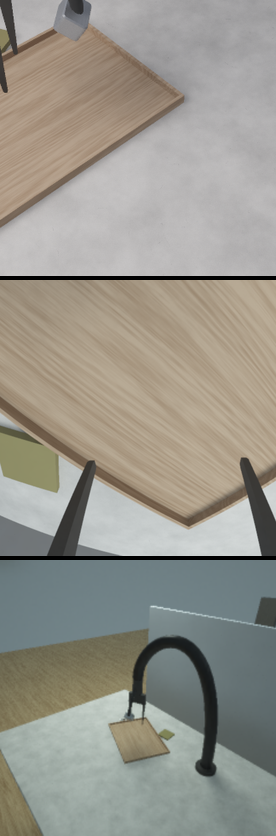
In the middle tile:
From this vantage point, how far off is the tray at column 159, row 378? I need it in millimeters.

Around 164 mm.

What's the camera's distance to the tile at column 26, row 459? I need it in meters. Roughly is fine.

Roughly 0.22 m.

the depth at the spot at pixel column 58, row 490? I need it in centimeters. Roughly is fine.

The spot at pixel column 58, row 490 sits about 25 cm away.

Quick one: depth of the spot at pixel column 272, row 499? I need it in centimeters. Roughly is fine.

Approximately 23 cm.

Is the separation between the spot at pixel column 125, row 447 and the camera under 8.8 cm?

No.

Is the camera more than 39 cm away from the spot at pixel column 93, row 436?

No.

